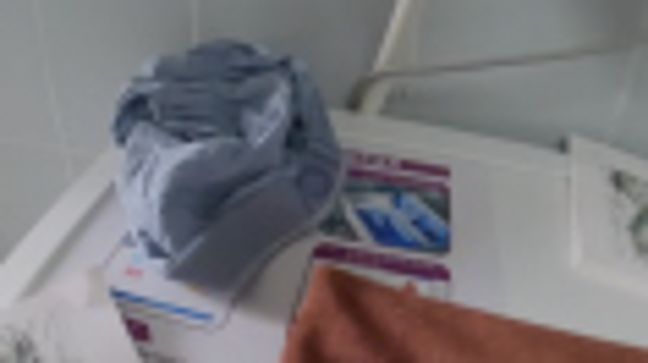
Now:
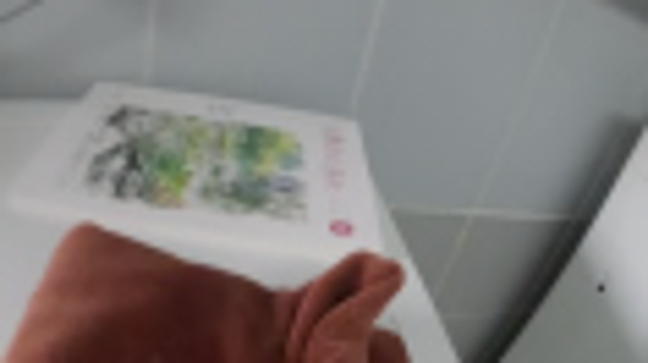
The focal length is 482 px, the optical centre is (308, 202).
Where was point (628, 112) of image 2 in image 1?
out of view
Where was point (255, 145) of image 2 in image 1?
out of view
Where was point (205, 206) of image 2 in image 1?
out of view
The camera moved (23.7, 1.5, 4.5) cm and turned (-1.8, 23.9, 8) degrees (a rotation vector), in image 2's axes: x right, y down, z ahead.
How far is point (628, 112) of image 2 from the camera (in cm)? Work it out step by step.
In image 1: out of view, so can't triangulate
Depth by eye ≈ 53.9 cm
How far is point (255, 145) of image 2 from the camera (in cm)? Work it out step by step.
In image 1: out of view, so can't triangulate
Depth by eye ≈ 35.5 cm
